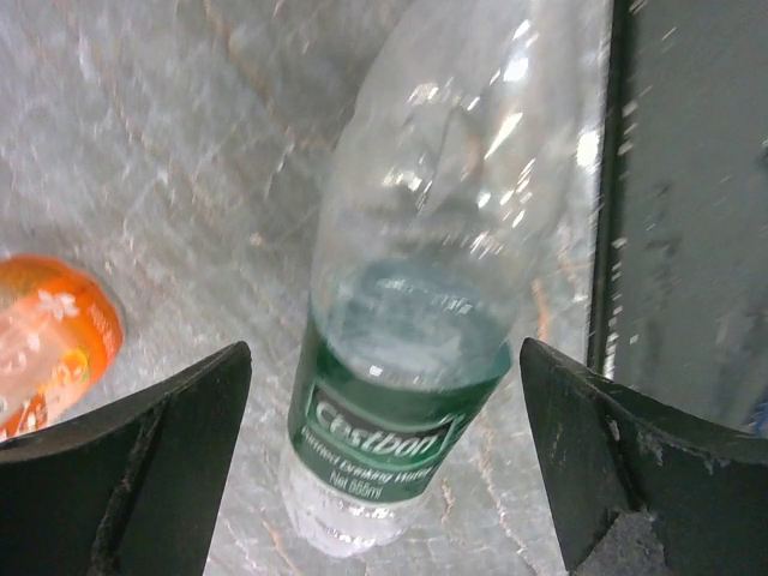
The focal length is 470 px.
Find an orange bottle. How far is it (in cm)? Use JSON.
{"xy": [60, 323], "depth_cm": 18.3}
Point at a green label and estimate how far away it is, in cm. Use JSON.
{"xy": [375, 441], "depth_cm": 12.9}
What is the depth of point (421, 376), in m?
0.123
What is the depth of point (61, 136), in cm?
17.3
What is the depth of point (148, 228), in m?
0.188
